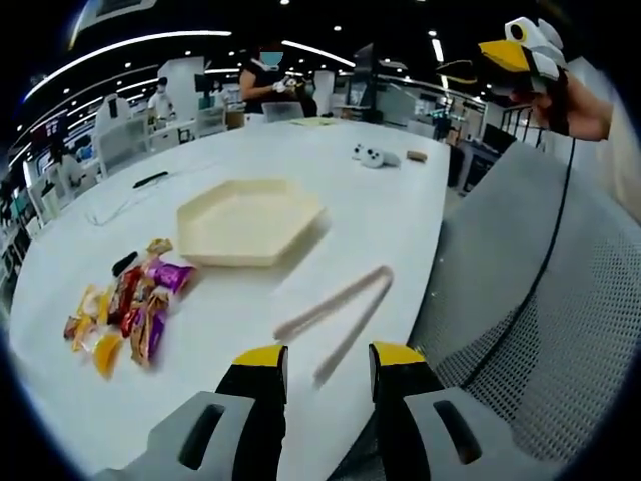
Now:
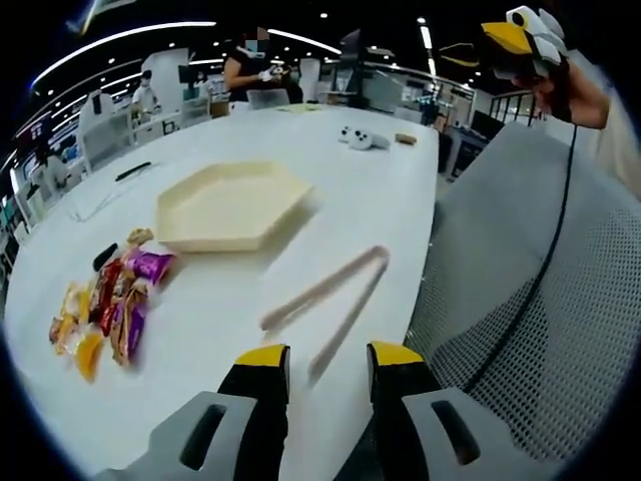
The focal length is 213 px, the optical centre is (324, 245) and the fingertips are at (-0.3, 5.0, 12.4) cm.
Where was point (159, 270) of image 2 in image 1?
[180, 280]
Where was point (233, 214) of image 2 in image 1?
[250, 231]
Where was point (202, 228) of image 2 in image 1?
[220, 243]
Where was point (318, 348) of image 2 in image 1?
[325, 355]
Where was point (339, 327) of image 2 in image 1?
[345, 338]
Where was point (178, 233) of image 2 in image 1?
[197, 247]
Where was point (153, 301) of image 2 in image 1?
[173, 308]
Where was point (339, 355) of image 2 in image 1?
[343, 362]
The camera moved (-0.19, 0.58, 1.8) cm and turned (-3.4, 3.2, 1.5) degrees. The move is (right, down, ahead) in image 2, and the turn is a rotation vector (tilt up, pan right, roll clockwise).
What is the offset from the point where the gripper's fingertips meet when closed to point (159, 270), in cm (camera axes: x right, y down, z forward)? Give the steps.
In image 1: (180, 280)
Lens distortion: too large to triangulate
Depth ≈ 16.3 cm
Right of the camera ≈ -16.3 cm
Down from the camera ≈ 2.4 cm
From the fingertips = (right, down, depth) − fingertips = (-16.3, 2.4, 16.3) − (-0.3, 5.0, 12.4) = (-16.0, -2.6, 3.9) cm
Between the fingers? no
